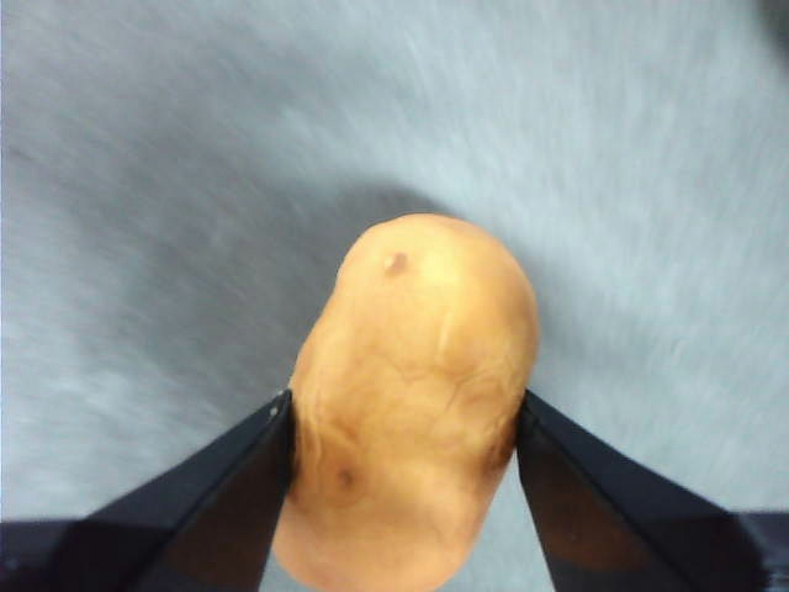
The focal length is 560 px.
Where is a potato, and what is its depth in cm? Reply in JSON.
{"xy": [414, 394], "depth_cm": 11.0}
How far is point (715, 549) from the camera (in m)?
0.062
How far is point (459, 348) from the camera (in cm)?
11.0
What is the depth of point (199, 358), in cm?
19.2
